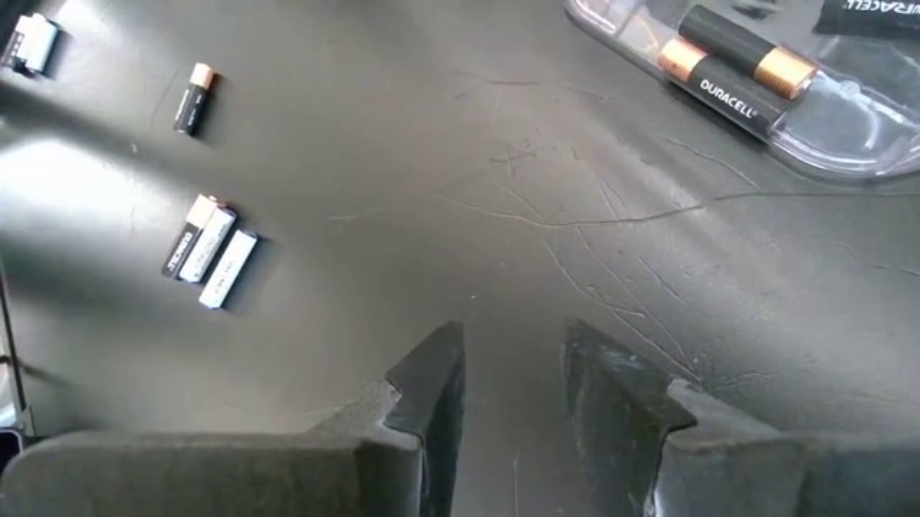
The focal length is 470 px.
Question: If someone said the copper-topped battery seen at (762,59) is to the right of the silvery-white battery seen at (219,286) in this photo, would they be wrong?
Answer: no

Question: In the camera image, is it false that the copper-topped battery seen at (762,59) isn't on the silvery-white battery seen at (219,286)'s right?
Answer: yes

